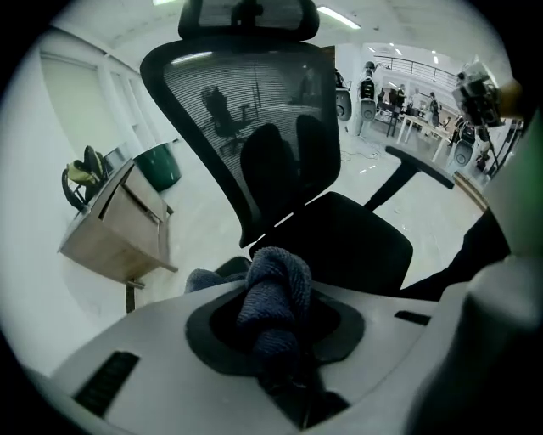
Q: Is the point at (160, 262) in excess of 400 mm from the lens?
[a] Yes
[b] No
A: [a] Yes
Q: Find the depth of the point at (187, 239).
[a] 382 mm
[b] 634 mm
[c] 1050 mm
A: [c] 1050 mm
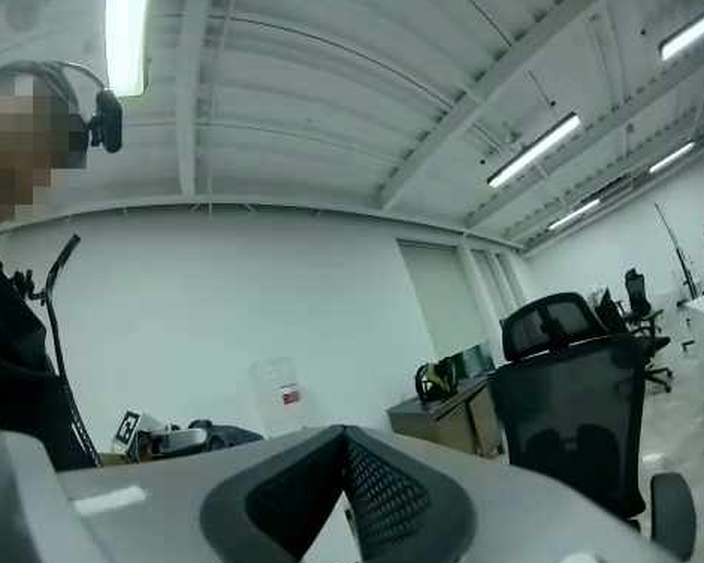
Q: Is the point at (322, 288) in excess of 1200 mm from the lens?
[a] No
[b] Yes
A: [b] Yes
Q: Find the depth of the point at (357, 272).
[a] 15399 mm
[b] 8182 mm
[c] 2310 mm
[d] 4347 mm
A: [c] 2310 mm
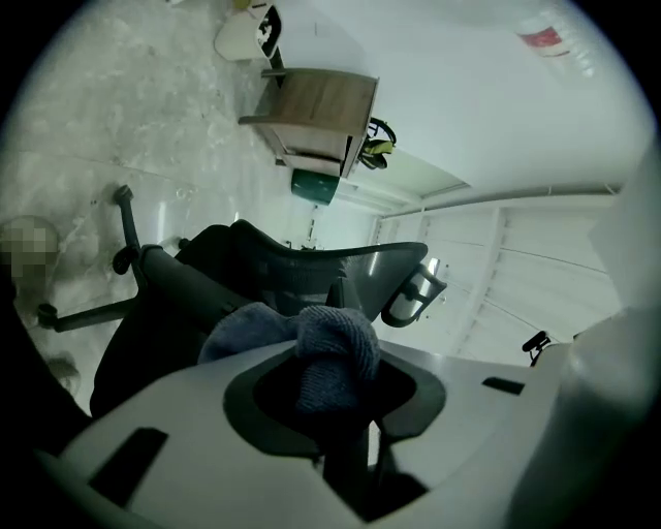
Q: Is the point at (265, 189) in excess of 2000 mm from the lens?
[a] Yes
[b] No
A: [b] No
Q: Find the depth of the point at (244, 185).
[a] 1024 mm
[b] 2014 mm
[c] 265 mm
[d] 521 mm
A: [a] 1024 mm
